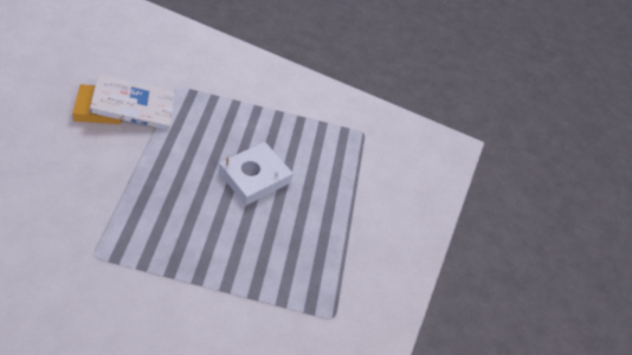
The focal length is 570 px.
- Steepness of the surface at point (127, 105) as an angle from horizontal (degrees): 13
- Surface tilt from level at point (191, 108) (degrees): 0
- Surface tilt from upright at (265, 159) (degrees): 89
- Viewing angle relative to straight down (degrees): 40
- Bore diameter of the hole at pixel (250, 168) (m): 0.037
